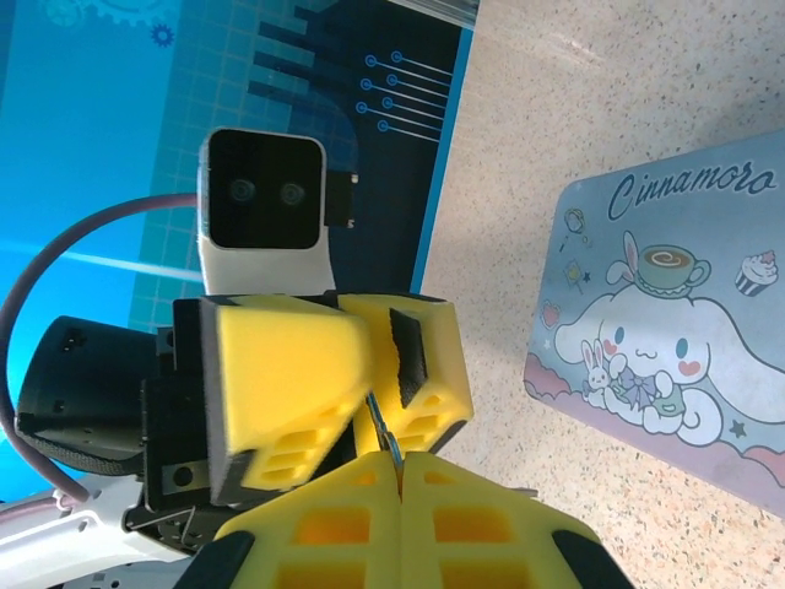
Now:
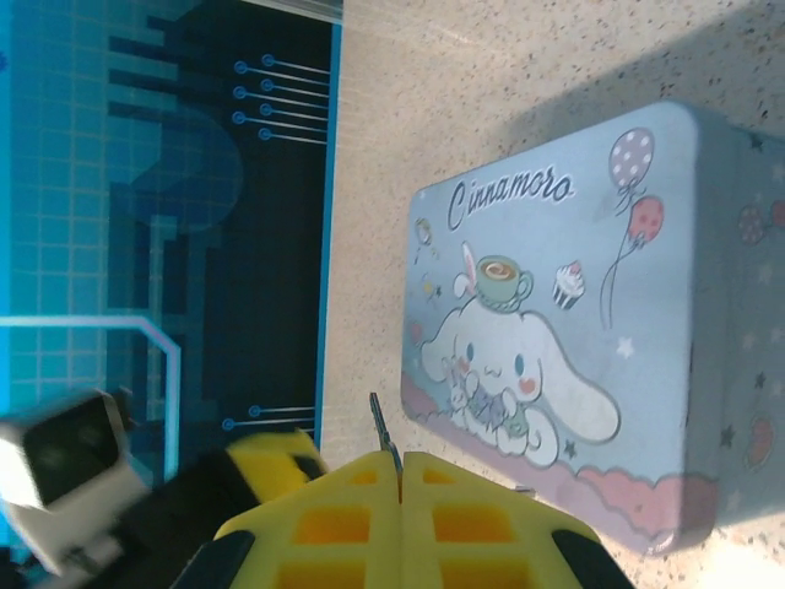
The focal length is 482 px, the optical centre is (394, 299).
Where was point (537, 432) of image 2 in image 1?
[697, 413]
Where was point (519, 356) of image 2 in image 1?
[682, 340]
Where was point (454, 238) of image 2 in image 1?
[614, 227]
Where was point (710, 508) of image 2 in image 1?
out of view
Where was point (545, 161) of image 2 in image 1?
[738, 157]
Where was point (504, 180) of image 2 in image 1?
[686, 174]
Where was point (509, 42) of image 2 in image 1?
[673, 52]
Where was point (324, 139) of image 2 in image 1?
[437, 137]
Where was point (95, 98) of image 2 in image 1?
[239, 76]
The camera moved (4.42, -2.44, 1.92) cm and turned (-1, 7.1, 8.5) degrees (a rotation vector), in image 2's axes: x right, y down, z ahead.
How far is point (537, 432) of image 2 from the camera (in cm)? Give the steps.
Same point in image 1: (697, 413)
Lens distortion: small
Without the rotation = (697, 413) rotated by (1, -7.1, -8.5) degrees = (630, 358)
Shift in x = 630 - 537 = 93 px
Pixels from centre = 630 - 394 = 236 px
Depth = (focal length * move right - pixels from centre * move ahead) / shift = (482 * 4.42 - 236 * 1.92) / 93 = (2130.44 - 453.12) / 93 = 1677.32 / 93 = 18.0 cm
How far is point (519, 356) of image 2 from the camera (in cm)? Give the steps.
Same point in image 1: (682, 340)
Lens distortion: small
Without the rotation = (682, 340) rotated by (1, -7.1, -8.5) degrees = (608, 293)
Shift in x = 608 - 519 = 89 px
Pixels from centre = 608 - 394 = 214 px
Depth = (focal length * move right - pixels from centre * move ahead) / shift = (482 * 4.42 - 214 * 1.92) / 89 = (2130.44 - 410.88) / 89 = 1719.56 / 89 = 19.3 cm
